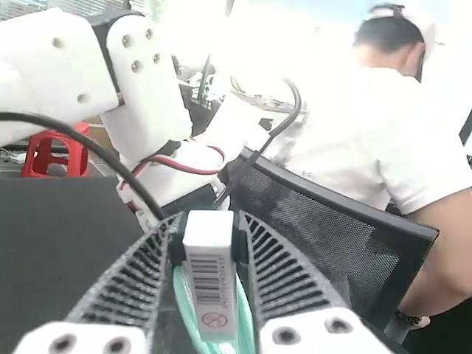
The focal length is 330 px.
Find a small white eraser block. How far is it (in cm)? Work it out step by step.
Pixel: (210, 267)
Endpoints: (189, 277), (235, 275)
Size in pixels = sqrt((235 - 189)^2 + (277 - 275)^2) = 46 px
Real size ≈ 1.8 cm
Depth = focal length * real size / size in pixels = 330 * 1.8 / 46 = 12.9 cm
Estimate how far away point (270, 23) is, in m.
2.73
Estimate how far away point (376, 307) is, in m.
0.66
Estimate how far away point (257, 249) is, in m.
0.11
